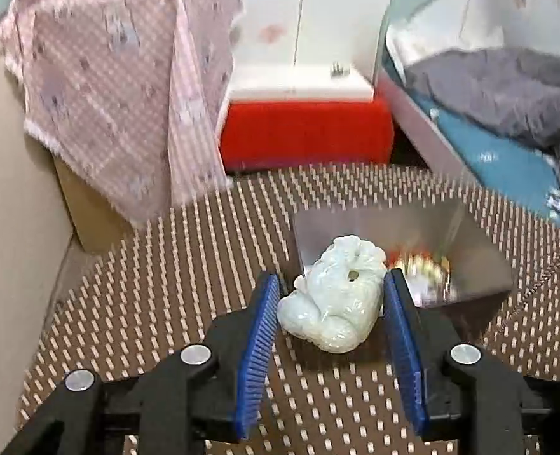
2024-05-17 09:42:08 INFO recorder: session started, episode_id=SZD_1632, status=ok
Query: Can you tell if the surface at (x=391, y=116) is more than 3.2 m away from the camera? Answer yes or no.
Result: no
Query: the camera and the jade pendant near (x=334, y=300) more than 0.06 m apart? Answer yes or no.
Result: yes
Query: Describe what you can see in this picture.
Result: Your gripper's two blue-padded fingers hold a pale, glossy carved piece in front of an open grey box with colourful items inside, on a brown surface with white dots, with pink patterned fabric and a red object in the background.
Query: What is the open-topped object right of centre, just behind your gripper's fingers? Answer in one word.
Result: Box
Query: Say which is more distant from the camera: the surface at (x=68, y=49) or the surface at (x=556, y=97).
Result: the surface at (x=556, y=97)
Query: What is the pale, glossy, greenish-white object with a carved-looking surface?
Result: A jade-like carved ornament
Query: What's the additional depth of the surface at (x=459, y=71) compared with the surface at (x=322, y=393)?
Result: 1.025 m
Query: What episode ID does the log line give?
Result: SZD_1632
